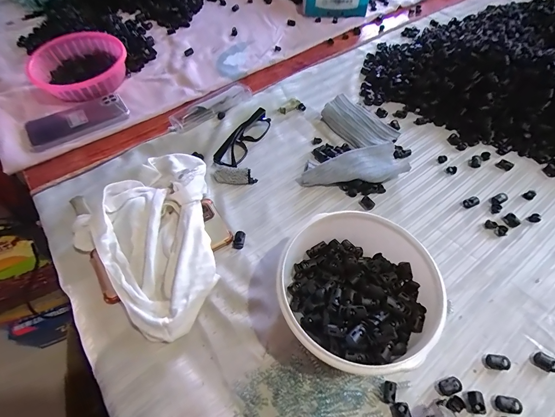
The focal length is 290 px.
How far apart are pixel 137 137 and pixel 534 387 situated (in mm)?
671

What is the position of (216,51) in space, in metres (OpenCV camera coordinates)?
(-0.149, -0.387, 0.722)

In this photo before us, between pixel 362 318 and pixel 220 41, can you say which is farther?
pixel 220 41

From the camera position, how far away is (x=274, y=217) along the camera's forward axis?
43.0cm

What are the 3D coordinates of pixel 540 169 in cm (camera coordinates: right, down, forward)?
(42.0, -6.3, 46.8)

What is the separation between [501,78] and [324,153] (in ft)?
1.073

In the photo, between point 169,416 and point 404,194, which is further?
point 404,194

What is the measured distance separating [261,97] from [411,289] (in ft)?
1.422

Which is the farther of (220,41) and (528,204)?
(220,41)

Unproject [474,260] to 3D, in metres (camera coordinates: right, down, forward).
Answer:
(0.258, 0.069, 0.384)

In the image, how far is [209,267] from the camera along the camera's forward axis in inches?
13.76

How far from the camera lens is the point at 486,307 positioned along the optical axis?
349 millimetres

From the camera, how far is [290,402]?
0.299m

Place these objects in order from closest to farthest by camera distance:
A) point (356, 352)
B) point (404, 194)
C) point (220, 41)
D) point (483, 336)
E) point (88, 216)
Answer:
point (356, 352) → point (483, 336) → point (88, 216) → point (404, 194) → point (220, 41)

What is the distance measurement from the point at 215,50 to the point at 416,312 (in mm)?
713

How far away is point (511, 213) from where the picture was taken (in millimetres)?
411

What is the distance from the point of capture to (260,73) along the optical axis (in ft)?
2.149

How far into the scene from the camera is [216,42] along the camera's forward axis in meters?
0.724

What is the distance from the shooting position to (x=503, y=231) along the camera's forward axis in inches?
15.84

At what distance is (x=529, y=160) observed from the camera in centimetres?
47.8

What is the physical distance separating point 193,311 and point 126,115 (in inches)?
17.67

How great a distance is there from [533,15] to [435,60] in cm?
34.7

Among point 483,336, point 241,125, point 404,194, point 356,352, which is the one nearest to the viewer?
point 356,352
